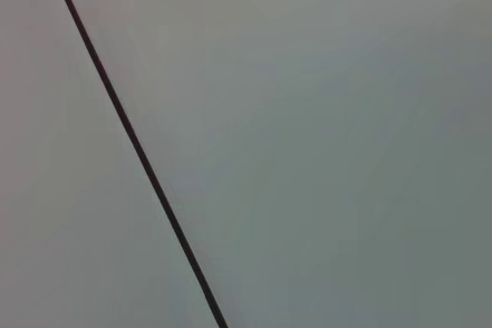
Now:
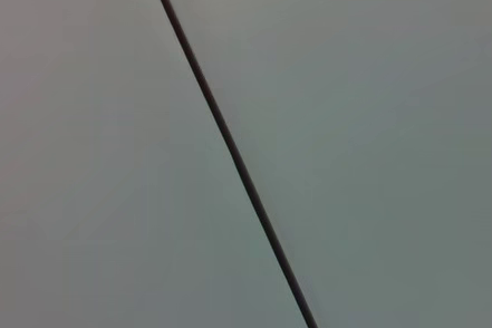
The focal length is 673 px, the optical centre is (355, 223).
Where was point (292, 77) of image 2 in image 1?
[253, 221]
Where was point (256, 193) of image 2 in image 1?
[223, 321]
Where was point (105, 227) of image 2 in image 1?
out of view
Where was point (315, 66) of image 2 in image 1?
[271, 211]
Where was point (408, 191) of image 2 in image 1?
[354, 313]
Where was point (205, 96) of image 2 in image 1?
[179, 240]
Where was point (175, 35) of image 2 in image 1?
[154, 191]
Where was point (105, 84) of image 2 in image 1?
[94, 235]
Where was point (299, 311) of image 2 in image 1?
out of view
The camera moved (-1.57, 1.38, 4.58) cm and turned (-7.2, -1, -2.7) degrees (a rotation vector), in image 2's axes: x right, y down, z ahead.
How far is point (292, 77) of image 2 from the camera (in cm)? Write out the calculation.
Same point in image 1: (253, 221)
Lens distortion: small
Corrected for the turn = (253, 221) rotated by (7.2, 1, 2.7) degrees = (266, 132)
Parallax in y = 132 - 77 = 55 px
Pixels from centre = 132 - 223 = -91 px
Depth = (focal length * move down - pixels from centre * move ahead) / parallax = (673 * 1.38 - (-91) * 4.58) / 55 = (928.74 - (-416.78)) / 55 = 1345.52 / 55 = 24.5 cm
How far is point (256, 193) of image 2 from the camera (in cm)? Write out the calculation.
Same point in image 1: (223, 321)
Lens distortion: small
Corrected for the turn = (223, 321) rotated by (7.2, 1, 2.7) degrees = (234, 230)
Parallax in y = 230 - 193 = 37 px
Pixels from centre = 230 - 223 = 7 px
Depth = (focal length * move down - pixels from centre * move ahead) / parallax = (673 * 1.38 - 7 * 4.58) / 37 = (928.74 - 32.06) / 37 = 896.68 / 37 = 24.2 cm
